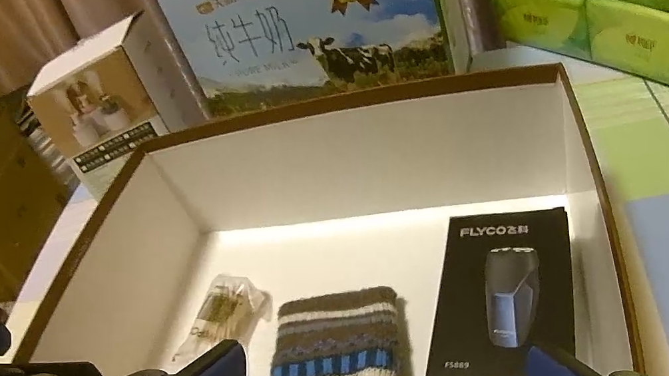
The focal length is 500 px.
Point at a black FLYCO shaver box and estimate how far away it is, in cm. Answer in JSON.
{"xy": [504, 301], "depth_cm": 27.1}
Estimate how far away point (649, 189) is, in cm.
35.4
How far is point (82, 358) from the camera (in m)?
0.30
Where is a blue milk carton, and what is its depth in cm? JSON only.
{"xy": [345, 3], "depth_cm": 40.7}
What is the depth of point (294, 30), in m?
0.44
